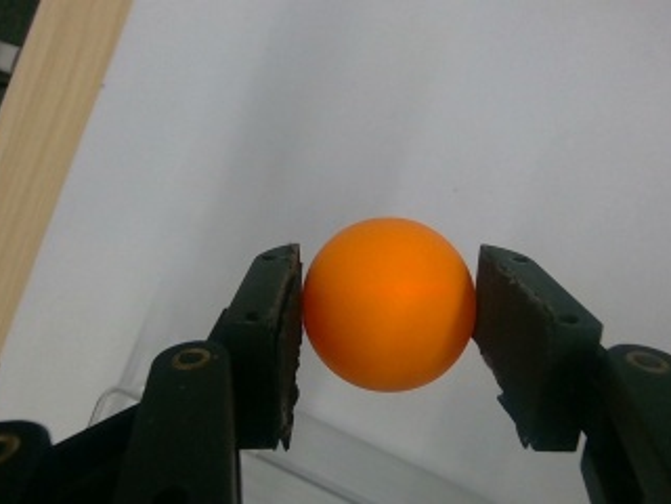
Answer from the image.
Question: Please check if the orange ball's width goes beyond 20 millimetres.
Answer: yes

